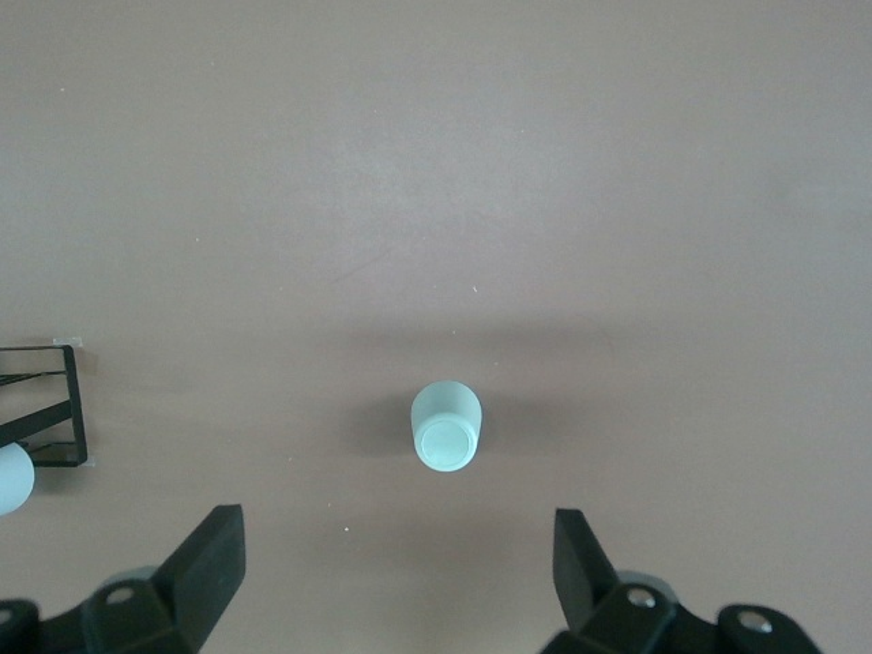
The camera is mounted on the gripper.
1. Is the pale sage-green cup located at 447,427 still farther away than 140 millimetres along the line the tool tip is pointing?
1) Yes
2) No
1
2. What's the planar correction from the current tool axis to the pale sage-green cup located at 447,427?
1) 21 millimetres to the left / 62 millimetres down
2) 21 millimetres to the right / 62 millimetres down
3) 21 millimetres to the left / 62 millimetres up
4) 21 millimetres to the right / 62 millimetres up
2
